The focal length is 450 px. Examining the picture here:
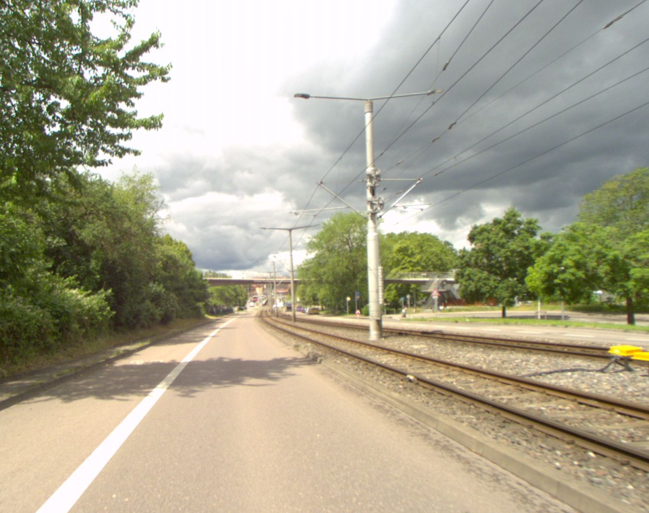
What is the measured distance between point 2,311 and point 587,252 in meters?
35.5

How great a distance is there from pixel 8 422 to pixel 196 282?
52550 millimetres

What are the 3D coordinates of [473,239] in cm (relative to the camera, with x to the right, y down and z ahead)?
(1564, -151, 5637)

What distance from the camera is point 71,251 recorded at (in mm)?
18551

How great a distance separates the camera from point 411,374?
11437 mm

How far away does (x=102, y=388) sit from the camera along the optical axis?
8959mm

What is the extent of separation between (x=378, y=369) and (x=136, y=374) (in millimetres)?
6308

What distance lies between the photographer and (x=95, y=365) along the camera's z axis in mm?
11948

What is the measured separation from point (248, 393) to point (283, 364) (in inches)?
184

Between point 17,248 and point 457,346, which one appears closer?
point 17,248

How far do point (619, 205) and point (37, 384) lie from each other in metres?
65.3

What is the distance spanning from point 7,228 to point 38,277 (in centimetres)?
330

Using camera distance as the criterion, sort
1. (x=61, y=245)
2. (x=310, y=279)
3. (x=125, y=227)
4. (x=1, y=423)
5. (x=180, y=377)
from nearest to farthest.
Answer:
1. (x=1, y=423)
2. (x=180, y=377)
3. (x=61, y=245)
4. (x=125, y=227)
5. (x=310, y=279)

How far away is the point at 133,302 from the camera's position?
76.8 feet

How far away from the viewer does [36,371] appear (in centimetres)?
1053

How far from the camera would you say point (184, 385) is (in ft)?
31.3

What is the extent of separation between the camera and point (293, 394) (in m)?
8.55

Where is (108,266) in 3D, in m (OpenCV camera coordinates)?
(-10.49, 0.38, 20.26)

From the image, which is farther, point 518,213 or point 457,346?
point 518,213

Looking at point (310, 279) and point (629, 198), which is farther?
point (310, 279)

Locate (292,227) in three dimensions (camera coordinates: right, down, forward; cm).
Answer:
(-388, -291, 4915)

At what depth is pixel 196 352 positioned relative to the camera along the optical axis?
17.2 meters

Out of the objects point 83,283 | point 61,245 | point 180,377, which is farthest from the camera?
point 83,283
